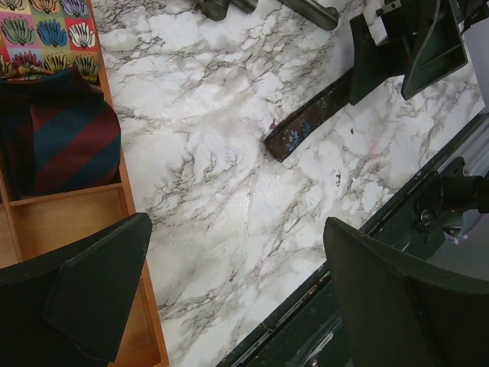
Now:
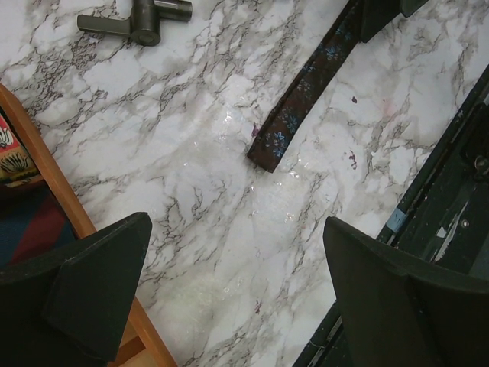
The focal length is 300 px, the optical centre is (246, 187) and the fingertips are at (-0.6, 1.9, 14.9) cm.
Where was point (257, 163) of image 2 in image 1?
[268, 151]
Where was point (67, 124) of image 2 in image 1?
[121, 54]
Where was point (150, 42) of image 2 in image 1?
[214, 16]
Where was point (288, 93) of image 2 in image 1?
[308, 104]
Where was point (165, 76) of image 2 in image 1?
[216, 50]
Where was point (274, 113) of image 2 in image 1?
[294, 115]
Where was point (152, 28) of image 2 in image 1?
[223, 5]
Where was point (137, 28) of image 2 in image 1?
[211, 0]
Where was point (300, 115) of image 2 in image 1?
[313, 125]
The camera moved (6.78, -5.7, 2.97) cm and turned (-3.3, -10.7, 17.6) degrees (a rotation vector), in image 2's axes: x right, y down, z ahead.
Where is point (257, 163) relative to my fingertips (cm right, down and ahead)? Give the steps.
In image 1: (268, 151)
Lens distortion: small
Without the rotation = (268, 151) rotated by (3.3, 10.7, -17.6) degrees = (310, 118)
Parallax in x = 310 - 257 = 53 px
Pixels from centre = 310 - 246 = 64 px
Depth = (focal length * move right - pixels from centre * move ahead) / parallax = (300 * 6.78 - 64 * 2.97) / 53 = (2034 - 190.08) / 53 = 1843.92 / 53 = 34.8 cm
Right of the camera = (x - centre x) * depth / focal length = (257 - 246) * 34.8 / 300 = 1.3 cm
Down from the camera = (y - centre y) * depth / focal length = (163 - 187) * 34.8 / 300 = -2.8 cm
Offset = (right, down, depth) - fingertips = (1.3, -2.8, 34.8) - (-0.6, 1.9, 14.9) = (1.9, -4.7, 19.9) cm
Would closing now pinch that exact spot? no
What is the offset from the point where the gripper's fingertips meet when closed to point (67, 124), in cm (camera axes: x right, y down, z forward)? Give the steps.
In image 1: (121, 54)
Lens distortion: small
Without the rotation = (121, 54) rotated by (3.3, 10.7, -17.6) degrees = (145, 77)
Parallax in x = 145 - 67 = 78 px
Pixels from centre = 145 - 246 = -101 px
Depth = (focal length * move right - pixels from centre * move ahead) / parallax = (300 * 6.78 - (-101) * 2.97) / 78 = (2034 - (-299.97)) / 78 = 2333.97 / 78 = 29.9 cm
Right of the camera: about -18.0 cm
Down from the camera: about -6.3 cm
Offset = (right, down, depth) - fingertips = (-18.0, -6.3, 29.9) - (-0.6, 1.9, 14.9) = (-17.4, -8.2, 15.0) cm
Would closing now pinch that exact spot? no
